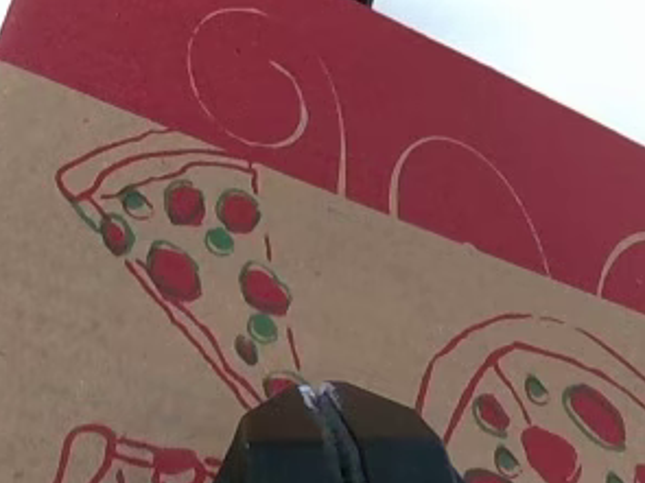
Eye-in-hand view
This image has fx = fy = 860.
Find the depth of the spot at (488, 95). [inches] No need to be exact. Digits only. 7
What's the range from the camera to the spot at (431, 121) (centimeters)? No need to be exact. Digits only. 16
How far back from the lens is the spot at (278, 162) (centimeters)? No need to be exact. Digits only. 13
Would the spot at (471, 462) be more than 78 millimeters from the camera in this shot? Yes.
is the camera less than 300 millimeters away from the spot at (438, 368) Yes.
